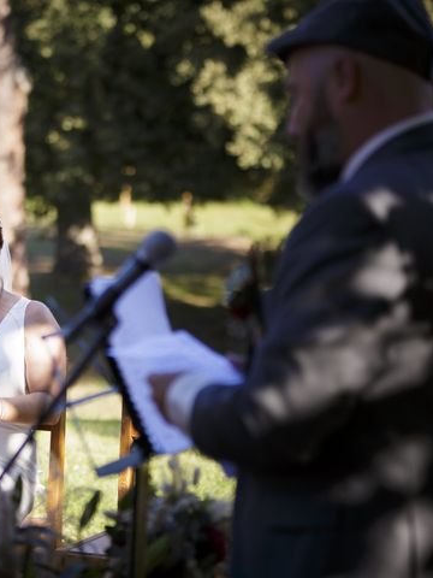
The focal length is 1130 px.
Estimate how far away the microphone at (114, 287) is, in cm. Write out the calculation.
Edge pixels: (62, 336), (170, 234)
Actual size across the line of sight ≈ 32.2 cm
Apparent size = √((170 - 62)² + (336 - 234)²) = 149 px
Distance from the camera = focal length · actual size / apparent size = 1130 · 32.2 / 149 = 244.2 cm
